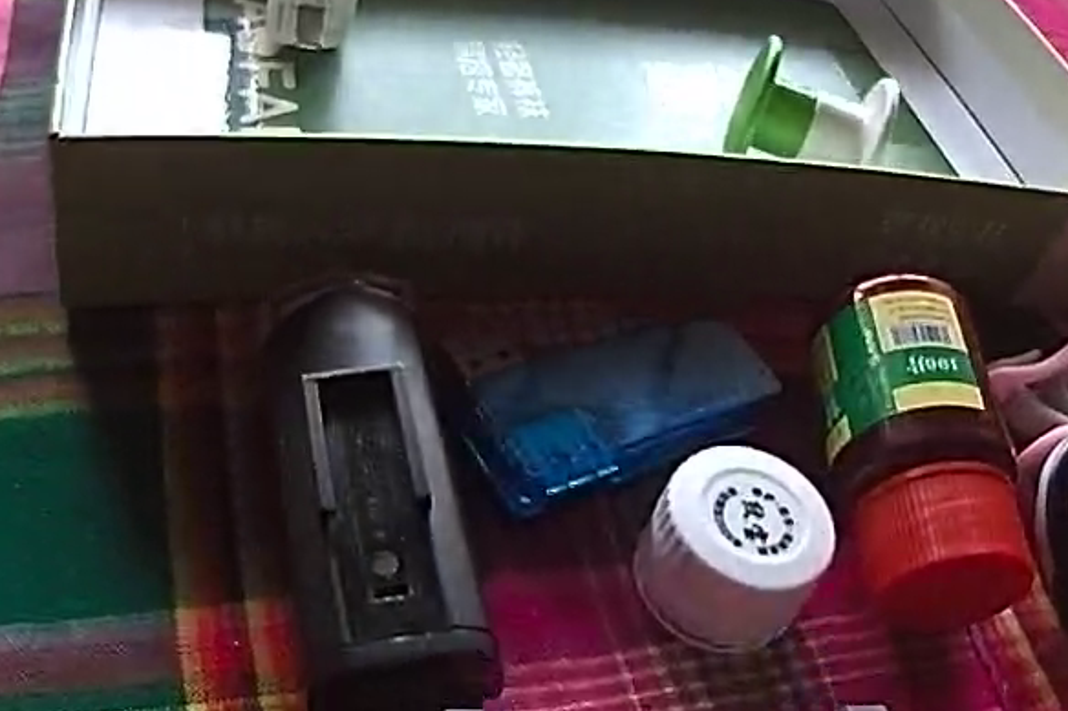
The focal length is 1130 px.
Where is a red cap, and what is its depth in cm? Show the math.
Pixel: (937, 540)
Opposite edges: (860, 567), (1025, 527)
Size in pixels = √((1025 - 860)² + (567 - 527)²) = 170 px
Actual size ≈ 2.7 cm
Depth = focal length × actual size / size in pixels = 1130 × 2.7 / 170 = 17.9 cm
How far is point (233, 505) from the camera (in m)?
0.162
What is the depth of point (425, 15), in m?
0.257
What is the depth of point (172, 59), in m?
0.219
